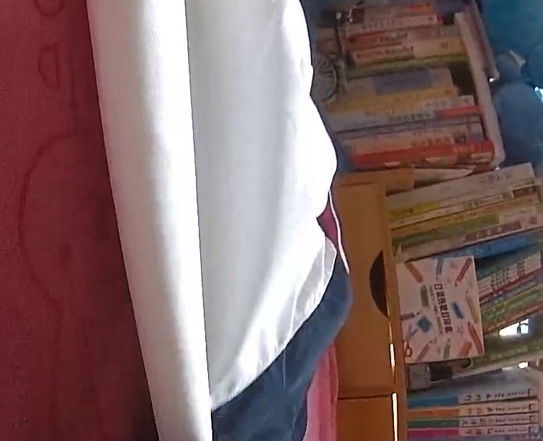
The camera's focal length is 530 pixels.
**Question:** What's the extra depth of the surface at x=40, y=375 beyond the surface at x=106, y=47? A rough figure will do.
**Answer:** The surface at x=40, y=375 is 31 millimetres farther back.

**Question:** Estimate depth: the surface at x=176, y=421. A rough figure will do.
**Answer:** About 90 millimetres from the camera.

**Question:** Tell me by how much the surface at x=357, y=59 is farther from the camera than the surface at x=15, y=164. A rough figure will do.
**Answer:** I'd say 540 millimetres.

**Question:** Please tell me the depth of the surface at x=383, y=274 as seen from the camera. A rough figure will do.
**Answer:** 586 millimetres.

**Question:** How far does the surface at x=71, y=123 lie from the point of view of this shot? A rough figure will do.
**Answer:** Roughly 141 millimetres from the viewpoint.

**Question:** What distance separates the surface at x=106, y=47 from the surface at x=15, y=164? A rough figure will do.
**Answer:** ~51 millimetres

**Question:** If you measured straight from the surface at x=383, y=274 to the surface at x=40, y=375 with a ruler, what would you get? A rough figure will do.
**Answer:** Straight line: 507 millimetres.

